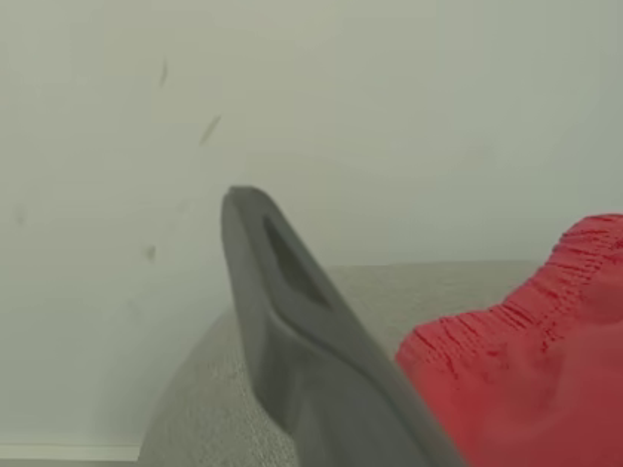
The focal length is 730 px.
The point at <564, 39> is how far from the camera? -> The camera is 49.2 cm from the point at <564, 39>.
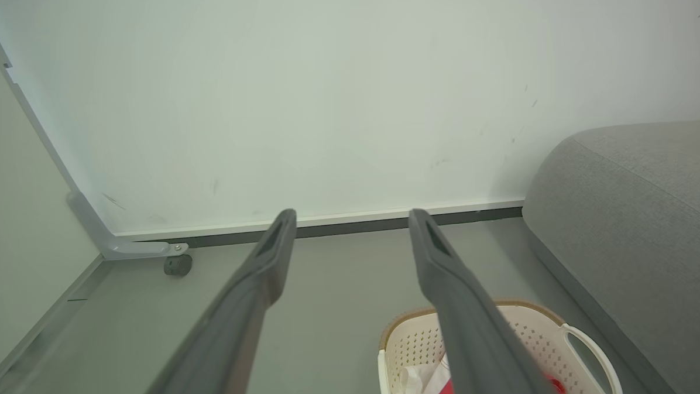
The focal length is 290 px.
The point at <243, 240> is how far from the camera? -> The camera is 80.3 cm from the point at <243, 240>.
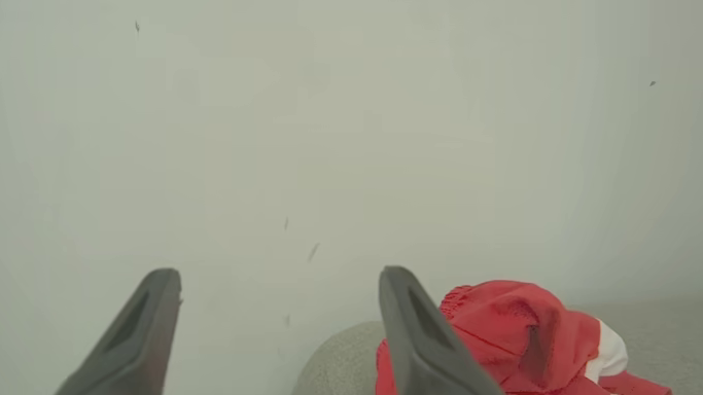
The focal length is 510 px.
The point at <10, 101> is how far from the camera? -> The camera is 48.9 cm from the point at <10, 101>.
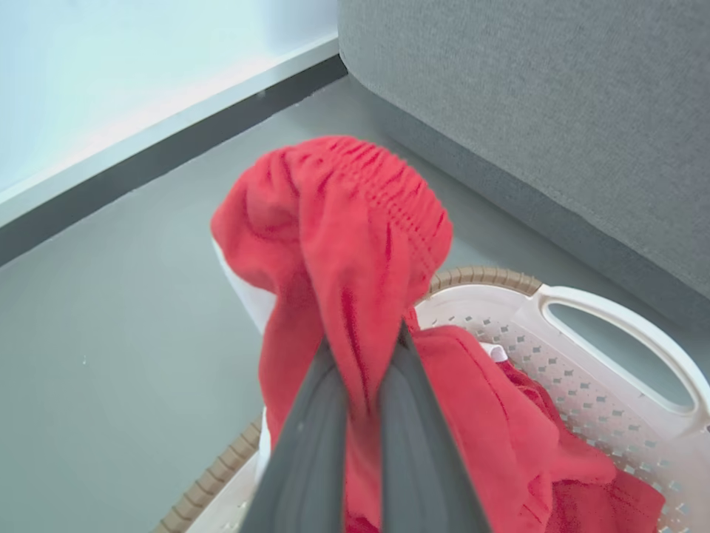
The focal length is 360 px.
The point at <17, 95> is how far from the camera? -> The camera is 31.9 cm from the point at <17, 95>.
